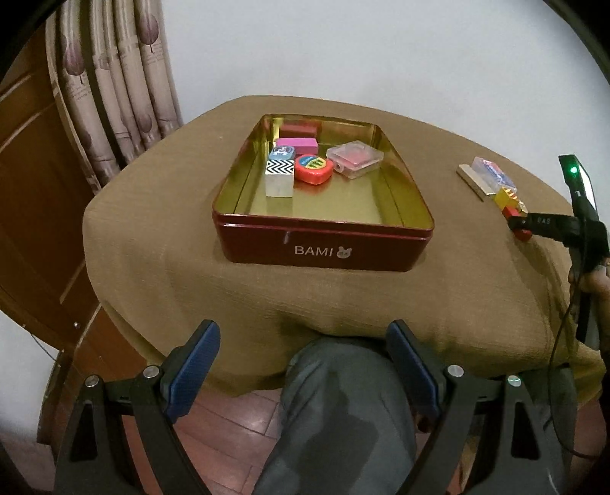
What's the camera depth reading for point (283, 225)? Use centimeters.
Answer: 16.3 cm.
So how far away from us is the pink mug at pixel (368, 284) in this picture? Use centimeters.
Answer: Pink mug not found.
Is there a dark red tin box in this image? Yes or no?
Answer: Yes.
